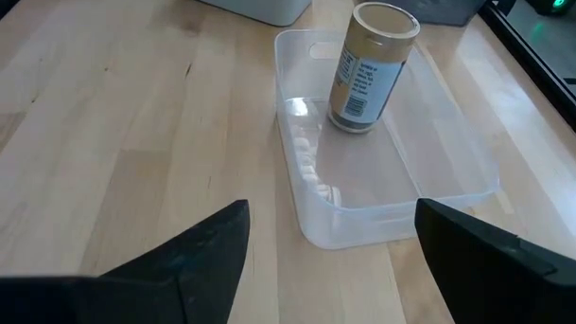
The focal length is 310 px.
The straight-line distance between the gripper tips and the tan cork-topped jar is 19 cm.
